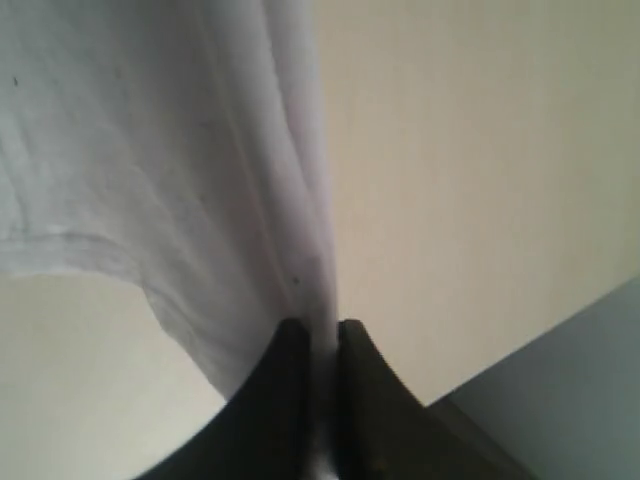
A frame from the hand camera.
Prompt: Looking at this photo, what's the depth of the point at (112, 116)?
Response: About 0.240 meters

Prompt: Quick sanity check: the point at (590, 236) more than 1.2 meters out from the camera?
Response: No

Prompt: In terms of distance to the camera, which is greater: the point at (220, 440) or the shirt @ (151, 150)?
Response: The shirt @ (151, 150)

